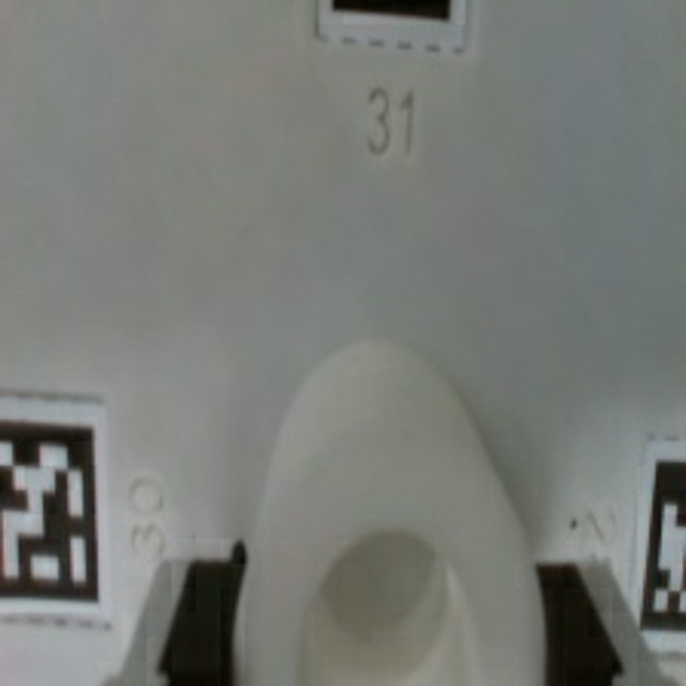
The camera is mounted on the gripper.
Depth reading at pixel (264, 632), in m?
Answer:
0.067
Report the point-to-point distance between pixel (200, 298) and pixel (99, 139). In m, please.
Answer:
0.022
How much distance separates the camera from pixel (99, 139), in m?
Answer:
0.083
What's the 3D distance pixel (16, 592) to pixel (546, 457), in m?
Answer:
0.103
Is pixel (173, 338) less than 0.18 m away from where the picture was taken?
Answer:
Yes.
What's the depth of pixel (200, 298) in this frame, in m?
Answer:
0.087
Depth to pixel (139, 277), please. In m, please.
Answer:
0.086
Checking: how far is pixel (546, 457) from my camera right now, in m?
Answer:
0.092
